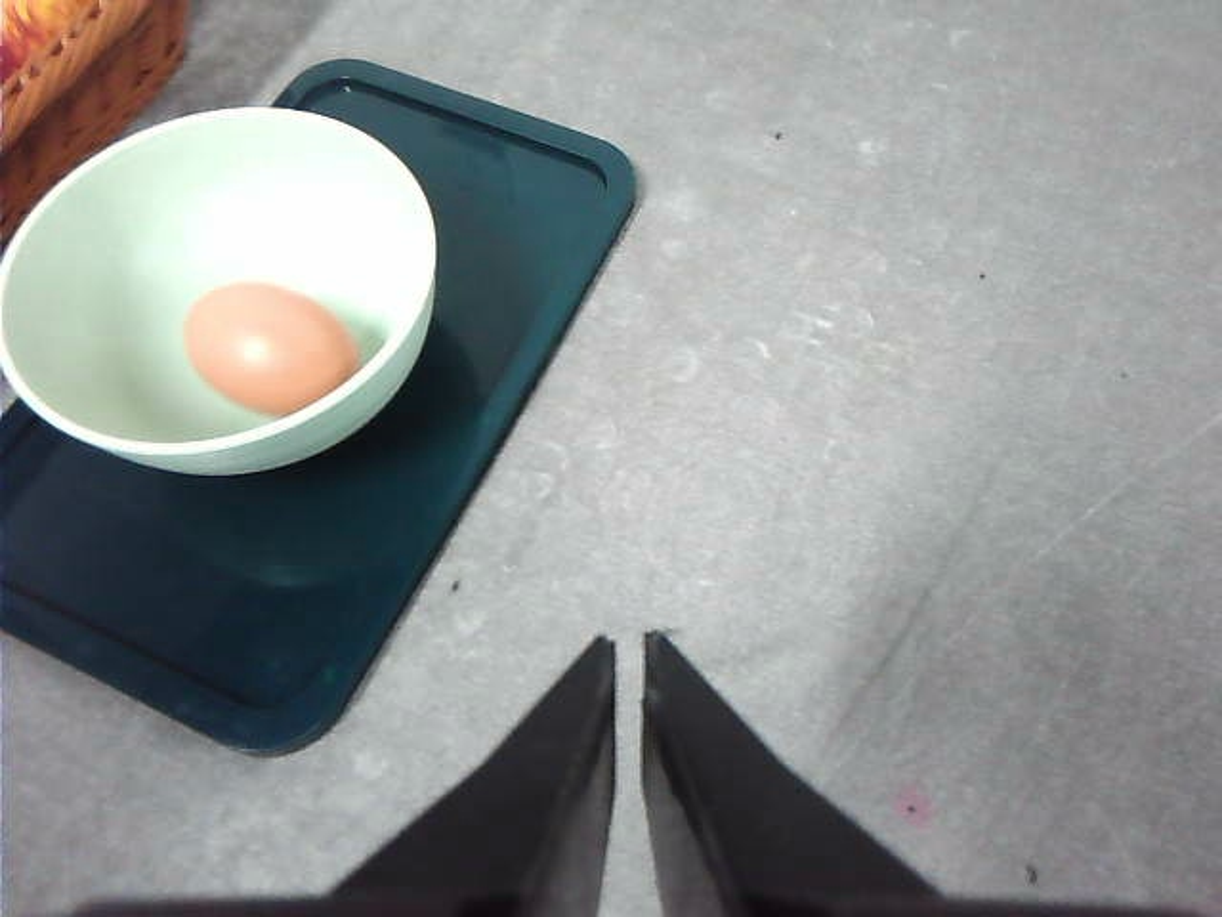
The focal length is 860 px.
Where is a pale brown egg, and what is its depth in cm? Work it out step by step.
Pixel: (264, 344)
Edges: (221, 390), (310, 301)
Apparent size = √((310 - 221)² + (390 - 301)²) = 126 px
Real size ≈ 4.2 cm
Distance = focal length × real size / apparent size = 860 × 4.2 / 126 = 28.7 cm
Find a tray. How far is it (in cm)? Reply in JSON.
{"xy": [235, 602], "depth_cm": 28.4}
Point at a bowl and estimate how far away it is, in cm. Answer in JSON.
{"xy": [277, 195], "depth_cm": 31.9}
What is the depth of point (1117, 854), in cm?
25.5
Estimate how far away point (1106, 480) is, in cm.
30.9
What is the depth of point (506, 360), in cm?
32.6
